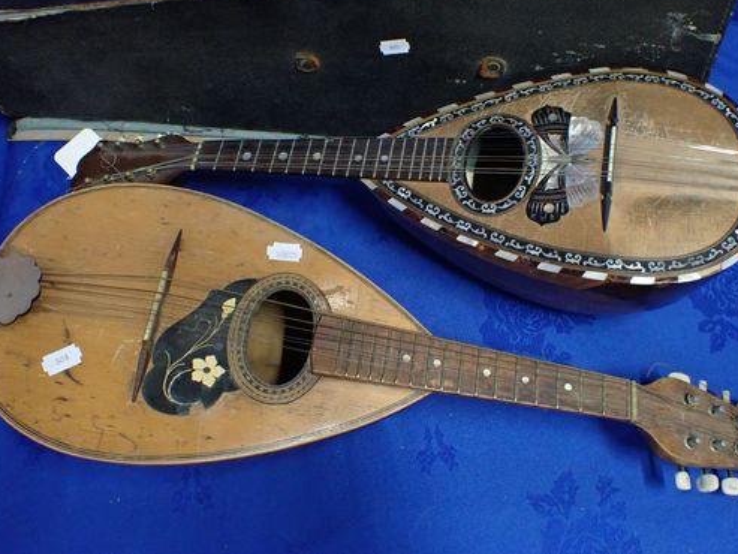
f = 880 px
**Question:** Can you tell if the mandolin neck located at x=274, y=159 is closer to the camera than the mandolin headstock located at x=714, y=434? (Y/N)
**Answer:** N

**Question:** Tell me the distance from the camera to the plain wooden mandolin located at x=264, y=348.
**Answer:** 27.1 inches

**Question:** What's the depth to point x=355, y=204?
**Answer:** 30.6 inches

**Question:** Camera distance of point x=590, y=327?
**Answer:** 28.4 inches

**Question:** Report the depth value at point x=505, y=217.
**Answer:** 25.8 inches

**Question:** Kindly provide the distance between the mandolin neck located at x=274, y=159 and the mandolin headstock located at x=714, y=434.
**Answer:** 15.5 inches

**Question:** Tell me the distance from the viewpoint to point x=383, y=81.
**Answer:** 29.1 inches

